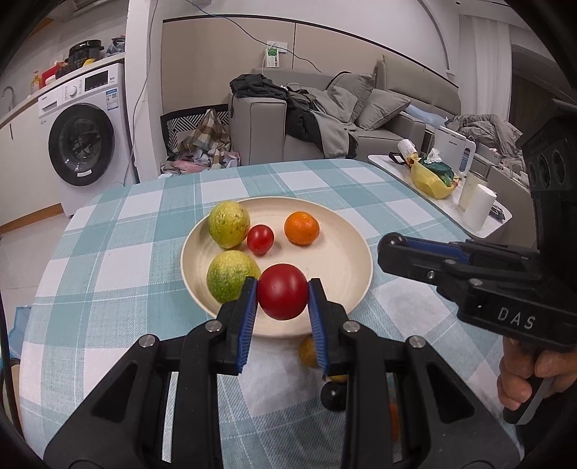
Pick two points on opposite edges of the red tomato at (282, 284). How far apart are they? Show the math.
Physical span ~ 3.2 cm
Opposite edges: (282, 263), (282, 320)
Span in pixels = 320 - 263 = 57 px
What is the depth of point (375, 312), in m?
0.22
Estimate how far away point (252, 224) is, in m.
0.33
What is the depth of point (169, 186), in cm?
43.5
